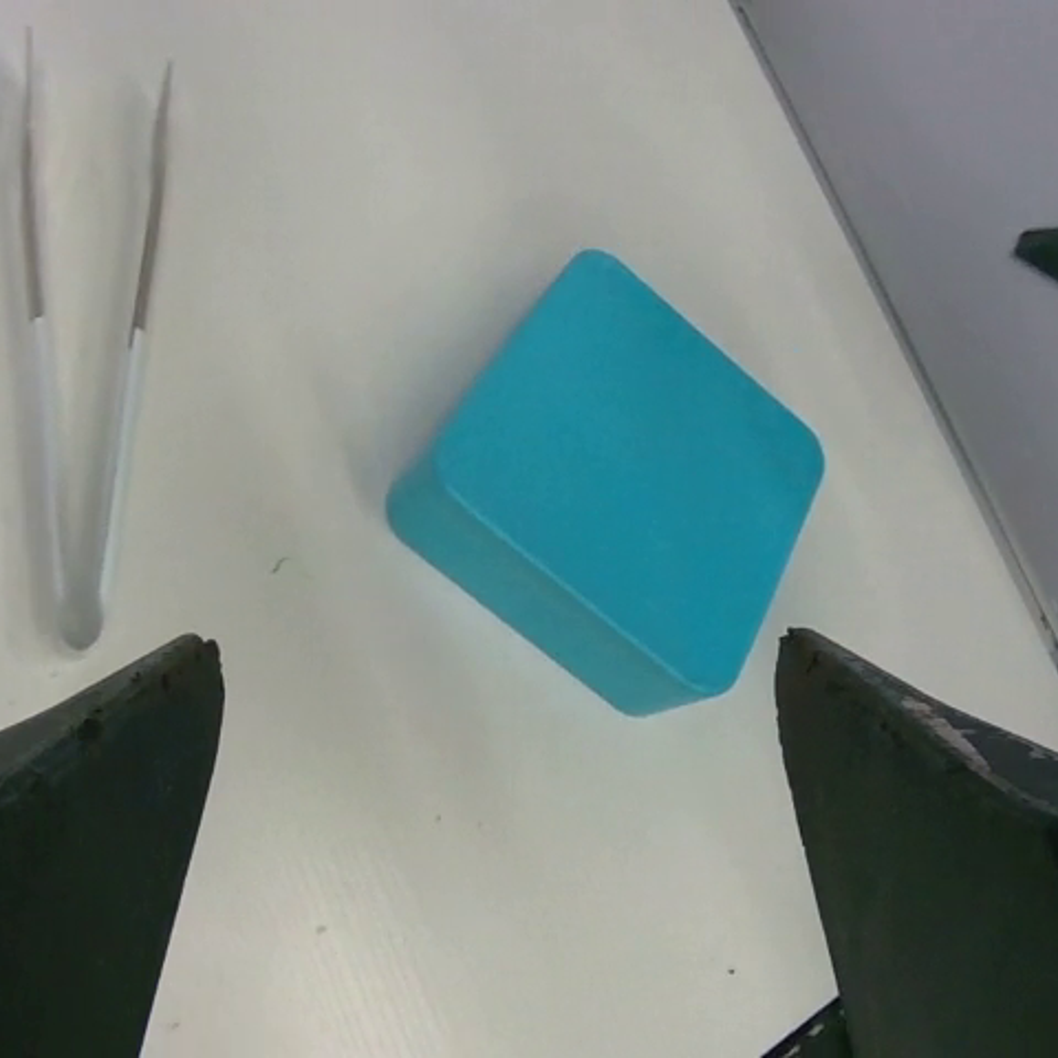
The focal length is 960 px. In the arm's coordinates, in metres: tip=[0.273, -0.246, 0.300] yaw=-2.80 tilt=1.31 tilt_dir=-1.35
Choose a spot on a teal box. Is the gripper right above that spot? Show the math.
Teal box: pixel (607, 490)
Spot straight below the gripper: (202, 826)
Offset right in the picture ≈ 0.161 m
Offset up in the picture ≈ 0.156 m
Picture right, in the arm's axes = (cos(yaw), sin(yaw)) = (cos(-2.80), sin(-2.80)) = (-0.942, -0.335)
Picture up, in the arm's axes = (-sin(yaw), cos(yaw)) = (0.335, -0.942)
Move = offset right × picture right + offset up × picture up = 0.161 × (-0.942, -0.335) + 0.156 × (0.335, -0.942) = (-0.099, -0.201) m
Goal = tip + move = (0.273, -0.246) + (-0.099, -0.201) = (0.174, -0.447) m
Length of the move = √((-0.099)² + (-0.201)²) = 0.224 m
Lined up (within 0.02 m)? 0.224 ≥ 0.02, so no
